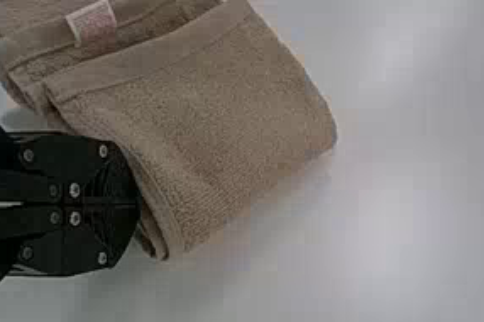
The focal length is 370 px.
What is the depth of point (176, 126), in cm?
22.8
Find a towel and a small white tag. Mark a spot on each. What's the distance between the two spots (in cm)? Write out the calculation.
Towel: at (203, 99), depth ≈ 24.6 cm
Small white tag: at (92, 21), depth ≈ 23.3 cm
Offset in the image plane ≈ 8.4 cm
Depth offset = 24.6 − 23.3 = 1.3 cm
Distance = √(offset in the image plane² + depth offset²) = √(8.4² + 1.3²) = 8.5 cm
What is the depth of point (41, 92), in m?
0.211
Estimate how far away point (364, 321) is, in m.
0.260
